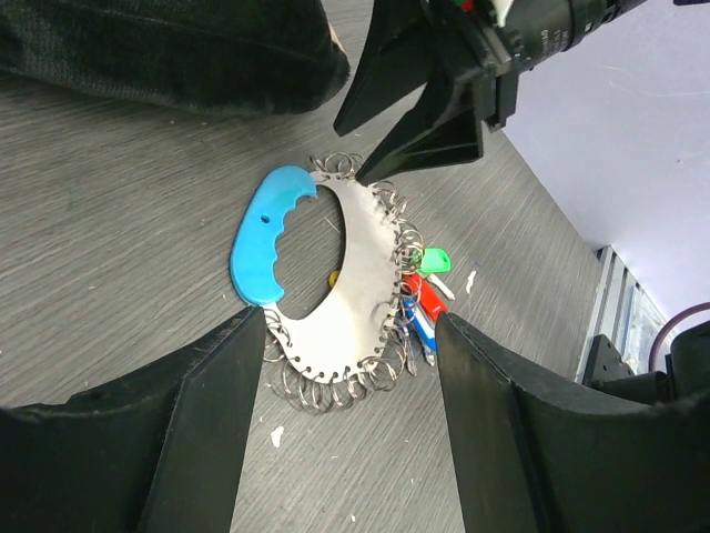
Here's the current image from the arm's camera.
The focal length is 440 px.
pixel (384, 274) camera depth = 0.326 m.
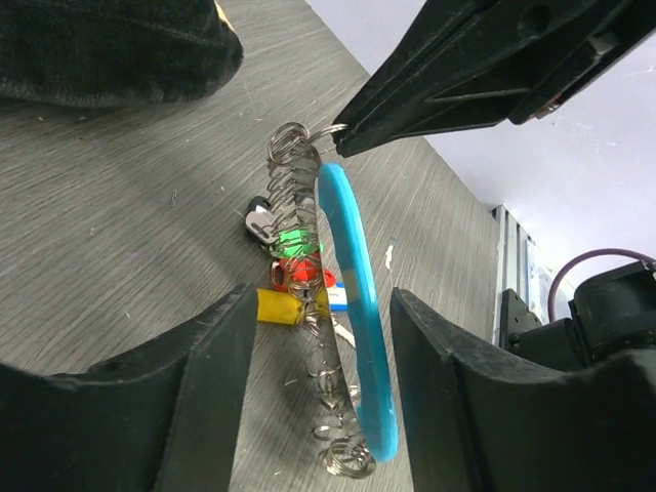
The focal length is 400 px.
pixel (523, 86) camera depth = 0.161 m.
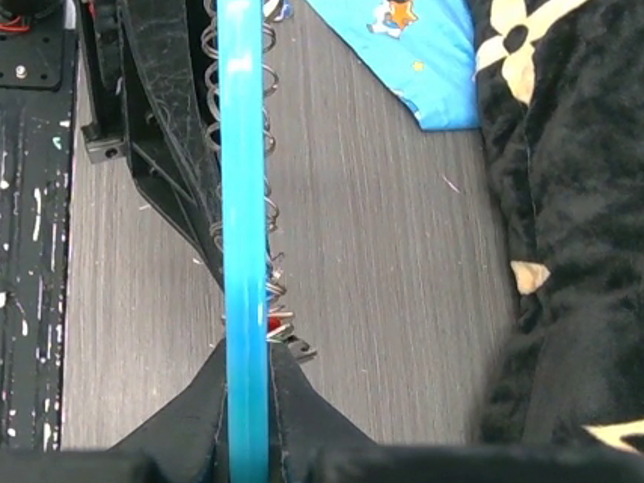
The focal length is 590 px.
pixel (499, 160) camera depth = 0.586 m.
